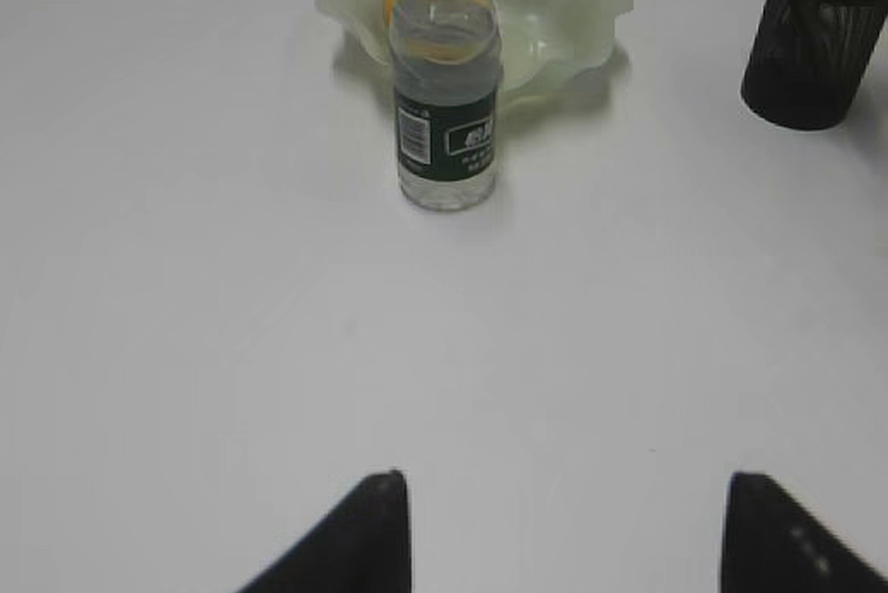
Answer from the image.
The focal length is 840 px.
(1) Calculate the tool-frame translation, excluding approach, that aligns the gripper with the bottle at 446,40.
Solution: To center the bottle at 446,40 on the tool axis, the gripper moves 0.056 m to the left and 0.049 m up.
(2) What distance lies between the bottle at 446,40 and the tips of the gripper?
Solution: The fingertips are 0.359 m from the bottle at 446,40.
